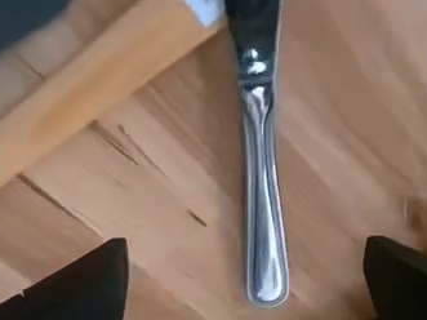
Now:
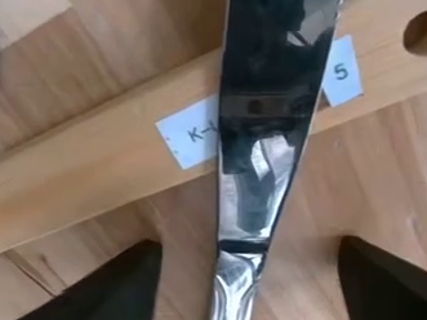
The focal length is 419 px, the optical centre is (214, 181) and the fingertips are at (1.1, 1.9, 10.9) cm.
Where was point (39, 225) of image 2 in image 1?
[115, 92]
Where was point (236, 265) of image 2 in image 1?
[255, 99]
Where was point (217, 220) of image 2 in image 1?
[235, 69]
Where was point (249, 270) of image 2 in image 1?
[264, 99]
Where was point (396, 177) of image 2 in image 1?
[359, 13]
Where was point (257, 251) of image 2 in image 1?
[266, 83]
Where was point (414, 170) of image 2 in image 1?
[371, 6]
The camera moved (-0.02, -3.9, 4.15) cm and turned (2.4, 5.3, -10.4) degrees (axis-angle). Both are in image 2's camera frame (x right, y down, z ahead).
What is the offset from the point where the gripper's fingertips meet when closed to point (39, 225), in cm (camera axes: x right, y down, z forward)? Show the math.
Match in image 1: (115, 92)
Lens distortion: small
Without the rotation = (115, 92) rotated by (-2.4, -5.3, 10.4) degrees = (91, 88)
Parallax in y = 88 - 225 = -137 px
Pixels from centre = 88 - 181 = -93 px
Depth = (focal length × move down - pixels from centre × move ahead) / parallax = (419 × (-3.9) - (-93) × 4.15) / (-137) = (-1634.1 - (-385.95)) / (-137) = -1248.15 / (-137) = 9.1 cm
Right of the camera = (x - centre x) × depth / focal length = (39 - 214) × 9.1 / 419 = -3.8 cm
Down from the camera = (y - centre y) × depth / focal length = (225 - 181) × 9.1 / 419 = 1.0 cm
Offset = (right, down, depth) - fingertips = (-3.8, 1.0, 9.1) - (1.1, 1.9, 10.9) = (-4.9, -0.9, -1.8) cm
Is that point where the fingertips would close? maybe
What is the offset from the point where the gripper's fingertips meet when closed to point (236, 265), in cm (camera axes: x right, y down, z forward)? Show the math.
Match in image 1: (255, 99)
Lens distortion: small
Without the rotation = (255, 99) rotated by (-2.4, -5.3, 10.4) degrees = (229, 123)
Parallax in y = 123 - 265 = -142 px
Pixels from centre = 123 - 181 = -58 px
Depth = (focal length × move down - pixels from centre × move ahead) / parallax = (419 × (-3.9) - (-58) × 4.15) / (-142) = (-1634.1 - (-240.7)) / (-142) = -1393.4 / (-142) = 9.8 cm
Right of the camera = (x - centre x) × depth / focal length = (236 - 214) × 9.8 / 419 = 0.5 cm
Down from the camera = (y - centre y) × depth / focal length = (265 - 181) × 9.8 / 419 = 2.0 cm
Offset = (right, down, depth) - fingertips = (0.5, 2.0, 9.8) - (1.1, 1.9, 10.9) = (-0.6, 0.1, -1.1) cm
Is that point where the fingertips would close? yes
